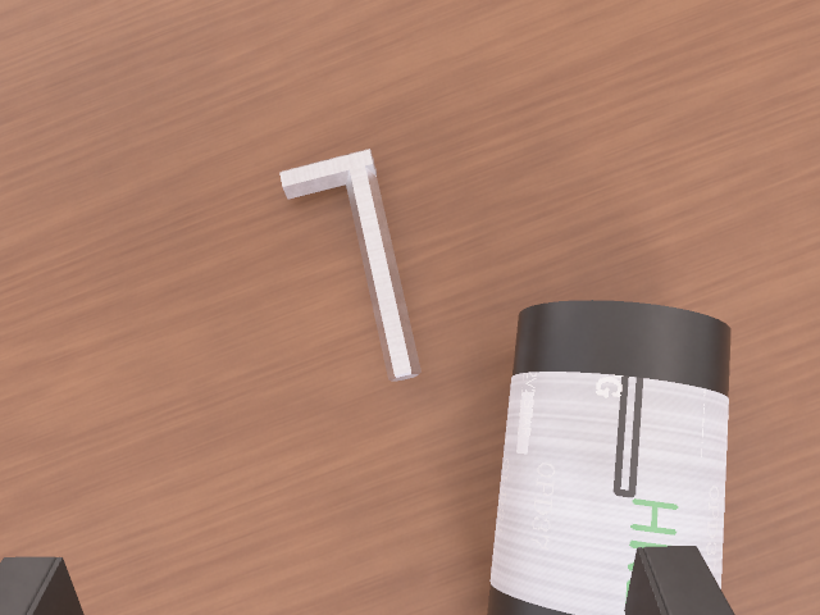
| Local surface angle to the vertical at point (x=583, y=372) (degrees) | 64 |
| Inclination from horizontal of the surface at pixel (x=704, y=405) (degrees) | 38 |
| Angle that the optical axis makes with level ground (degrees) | 76 |
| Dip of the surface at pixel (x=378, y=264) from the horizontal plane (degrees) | 0 |
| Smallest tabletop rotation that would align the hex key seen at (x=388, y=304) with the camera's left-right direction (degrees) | 77 |
